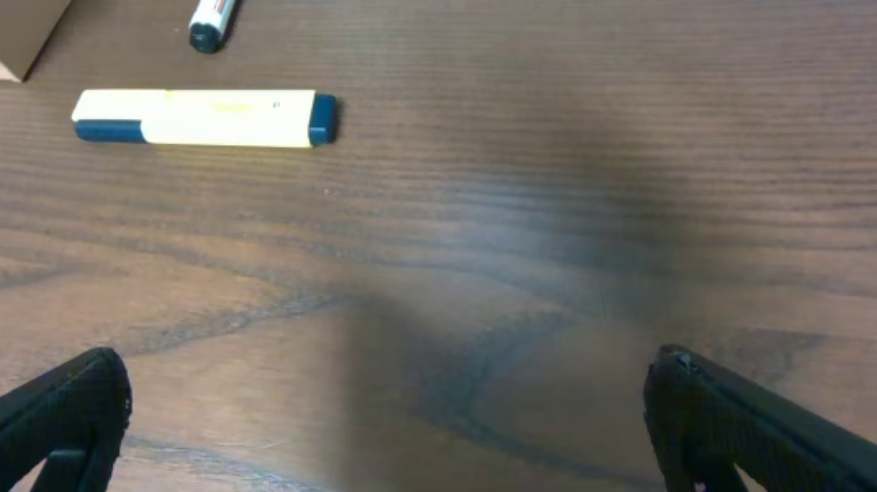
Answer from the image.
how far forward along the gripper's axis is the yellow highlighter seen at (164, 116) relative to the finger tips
5.9 inches
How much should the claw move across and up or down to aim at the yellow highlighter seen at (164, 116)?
3.7 inches to the left, 0.3 inches up
